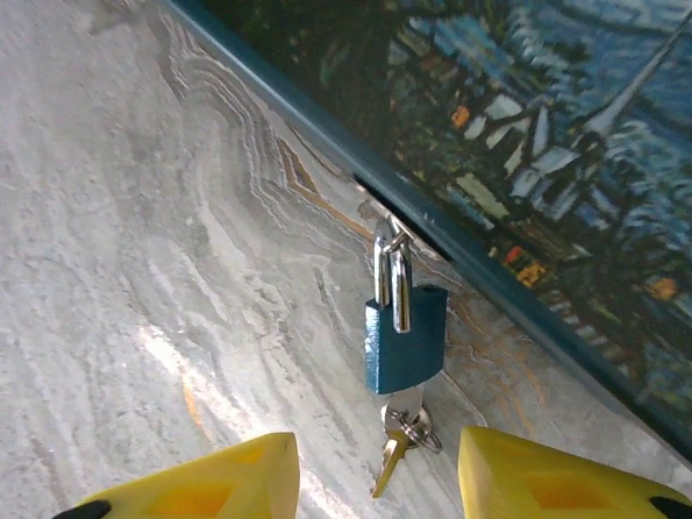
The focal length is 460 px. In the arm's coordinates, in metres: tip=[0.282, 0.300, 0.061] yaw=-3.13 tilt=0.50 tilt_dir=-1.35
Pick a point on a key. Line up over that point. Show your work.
Key: pixel (396, 440)
Spot straight below the gripper: (395, 403)
Gap right in the picture ≈ 0.000 m
Gap up in the picture ≈ -0.012 m
Picture right, in the arm's axes = (cos(yaw), sin(yaw)) = (cos(-3.13), sin(-3.13)) = (-1.000, -0.012)
Picture up, in the arm's axes = (-sin(yaw), cos(yaw)) = (0.012, -1.000)
Move = gap right * picture right + gap up * picture up = 0.000 * (-1.000, -0.012) + (-0.012) * (0.012, -1.000) = (0.000, 0.012) m
New position = tip + move = (0.282, 0.300) + (0.000, 0.012) = (0.282, 0.312) m
Length of the move = sqrt(0.000^2 + 0.012^2) = 0.012 m
Lined up before the move (within 0.02 m)? 0.012 < 0.02, so yes
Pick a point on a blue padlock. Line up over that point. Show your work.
Blue padlock: pixel (404, 338)
Spot straight below the gripper: (395, 403)
Gap right in the picture ≈ 0.004 m
Gap up in the picture ≈ 0.021 m
Picture right, in the arm's axes = (cos(yaw), sin(yaw)) = (cos(-3.13), sin(-3.13)) = (-1.000, -0.012)
Picture up, in the arm's axes = (-sin(yaw), cos(yaw)) = (0.012, -1.000)
Move = gap right * picture right + gap up * picture up = 0.004 * (-1.000, -0.012) + 0.021 * (0.012, -1.000) = (-0.004, -0.021) m
New position = tip + move = (0.282, 0.300) + (-0.004, -0.021) = (0.278, 0.279) m
Length of the move = sqrt((-0.004)^2 + (-0.021)^2) = 0.021 m
Lined up before the move (within 0.02 m)? 0.021 >= 0.02, so no
